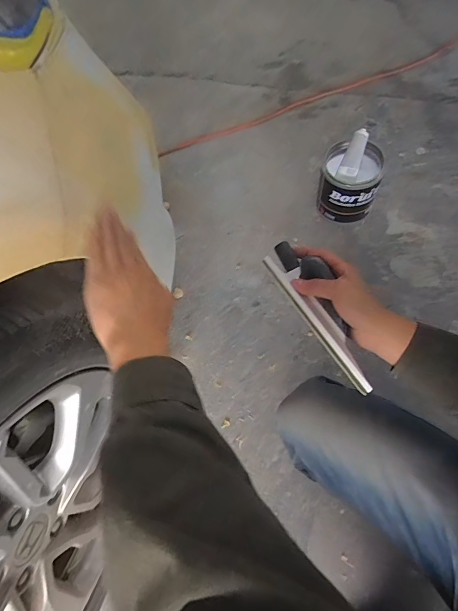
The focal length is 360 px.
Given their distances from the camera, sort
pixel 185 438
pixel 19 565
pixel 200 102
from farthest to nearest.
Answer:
1. pixel 200 102
2. pixel 19 565
3. pixel 185 438

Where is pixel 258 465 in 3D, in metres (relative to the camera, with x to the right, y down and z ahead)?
(0.063, 0.340, 0.768)

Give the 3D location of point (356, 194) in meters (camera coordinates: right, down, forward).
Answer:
(0.319, -0.277, 0.905)

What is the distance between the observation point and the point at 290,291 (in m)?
0.440

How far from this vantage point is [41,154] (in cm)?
33.8

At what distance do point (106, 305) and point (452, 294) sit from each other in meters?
0.843

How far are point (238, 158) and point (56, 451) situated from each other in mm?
1028

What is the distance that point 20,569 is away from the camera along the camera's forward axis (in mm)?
471

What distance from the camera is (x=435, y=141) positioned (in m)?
1.092

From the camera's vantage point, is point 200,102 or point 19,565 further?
point 200,102

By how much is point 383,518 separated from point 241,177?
1.032 metres

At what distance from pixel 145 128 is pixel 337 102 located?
0.859m

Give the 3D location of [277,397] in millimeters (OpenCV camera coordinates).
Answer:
(110, 206, 815)

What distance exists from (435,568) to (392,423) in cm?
16.9

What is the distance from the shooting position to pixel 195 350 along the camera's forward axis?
89.3 cm

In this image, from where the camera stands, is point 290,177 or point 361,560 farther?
point 290,177

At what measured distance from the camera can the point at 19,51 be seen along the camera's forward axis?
1.092ft

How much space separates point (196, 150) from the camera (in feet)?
3.941

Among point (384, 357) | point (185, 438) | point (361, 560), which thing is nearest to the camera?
point (185, 438)

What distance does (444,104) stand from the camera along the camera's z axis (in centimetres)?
117.4

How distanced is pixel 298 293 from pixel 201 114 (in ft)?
3.720

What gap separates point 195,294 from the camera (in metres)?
0.959
